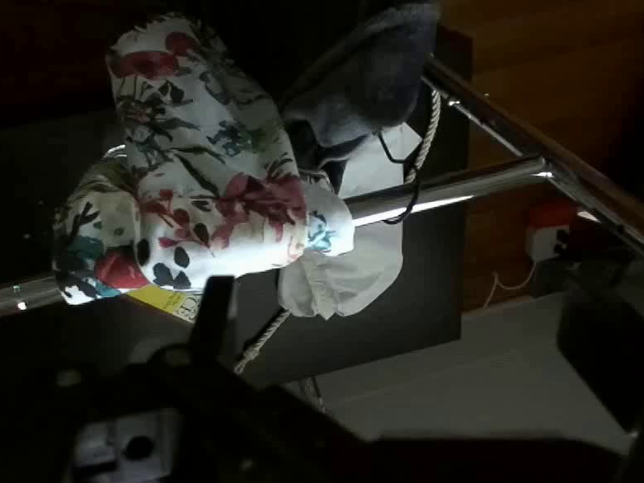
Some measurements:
- By how much does the camera's distance to pixel (278, 160) exceed its distance to pixel (30, 293) in cm?
= 7.1
- Tell me how far into the scene pixel (518, 229) sits, measured from the camera. In cm, please.
= 167.9
- Pick the farther one: pixel (165, 224) or pixel (320, 354).
= pixel (320, 354)
- At what distance from the camera does pixel (148, 119) appear in cm?
= 50.1
- Let me know the depth of pixel (529, 225). In cm, please.
= 167.0
- Let me check the distance from pixel (518, 229) to pixel (320, 354). In cm, please.
= 82.0
